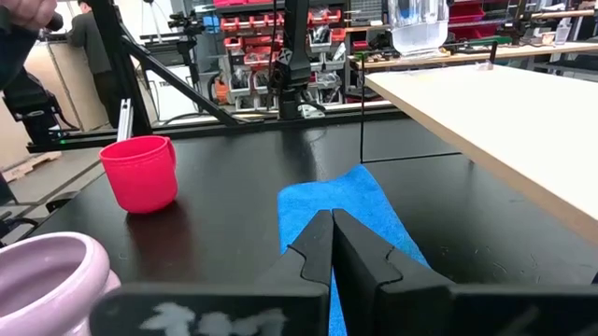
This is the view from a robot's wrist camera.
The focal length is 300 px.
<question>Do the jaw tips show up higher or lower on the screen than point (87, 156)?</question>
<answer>In the camera image, the jaw tips appear lower than point (87, 156).</answer>
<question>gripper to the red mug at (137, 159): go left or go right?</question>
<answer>For the red mug at (137, 159), it's left.</answer>
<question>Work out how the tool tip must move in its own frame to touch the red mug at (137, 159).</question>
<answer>Go 21.8 centimetres left, 6.6 centimetres down and 26.6 centimetres forward.</answer>
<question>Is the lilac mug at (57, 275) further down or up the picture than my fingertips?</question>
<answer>The lilac mug at (57, 275) is further down in the picture.</answer>
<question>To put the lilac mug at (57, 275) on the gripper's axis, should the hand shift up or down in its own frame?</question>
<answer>Move the gripper down.</answer>
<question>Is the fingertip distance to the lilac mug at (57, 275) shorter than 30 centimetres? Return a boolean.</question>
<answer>True</answer>
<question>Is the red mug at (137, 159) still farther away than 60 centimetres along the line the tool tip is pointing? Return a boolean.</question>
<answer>False</answer>
